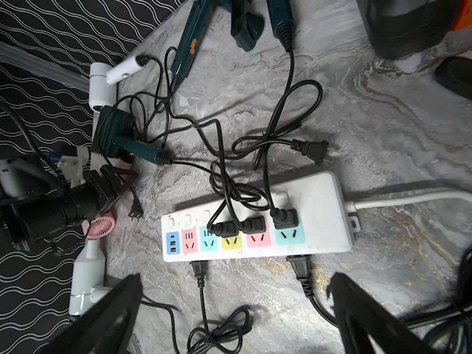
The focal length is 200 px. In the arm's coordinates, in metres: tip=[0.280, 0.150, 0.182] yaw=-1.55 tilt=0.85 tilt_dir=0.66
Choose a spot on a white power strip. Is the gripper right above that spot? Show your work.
White power strip: pixel (322, 234)
Where the gripper would land: (313, 246)
Error right in the image ≈ 0.010 m
Error up in the image ≈ 0.013 m
Image right, in the arm's axes = (cos(yaw), sin(yaw)) = (cos(-1.55), sin(-1.55)) = (0.021, -1.000)
Image up, in the arm's axes = (-sin(yaw), cos(yaw)) = (1.000, 0.021)
Move = error right * image right + error up * image up = 0.010 * (0.021, -1.000) + 0.013 * (1.000, 0.021) = (0.013, -0.010) m
New position = tip + move = (0.280, 0.150) + (0.013, -0.010) = (0.293, 0.140) m
Length of the move = sqrt(0.013^2 + (-0.010)^2) = 0.016 m
Lined up (within 0.02 m)? 0.016 < 0.02, so yes
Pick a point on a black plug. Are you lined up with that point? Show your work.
Black plug: pixel (198, 264)
Where the gripper would land: (313, 246)
Error right in the image ≈ -0.181 m
Error up in the image ≈ -0.043 m
Image right, in the arm's axes = (cos(yaw), sin(yaw)) = (cos(-1.55), sin(-1.55)) = (0.021, -1.000)
Image up, in the arm's axes = (-sin(yaw), cos(yaw)) = (1.000, 0.021)
Move = error right * image right + error up * image up = -0.181 * (0.021, -1.000) + (-0.043) * (1.000, 0.021) = (-0.047, 0.180) m
New position = tip + move = (0.280, 0.150) + (-0.047, 0.180) = (0.233, 0.330) m
Length of the move = sqrt((-0.047)^2 + 0.180^2) = 0.186 m
Lined up (within 0.02 m)? 0.186 >= 0.02, so no
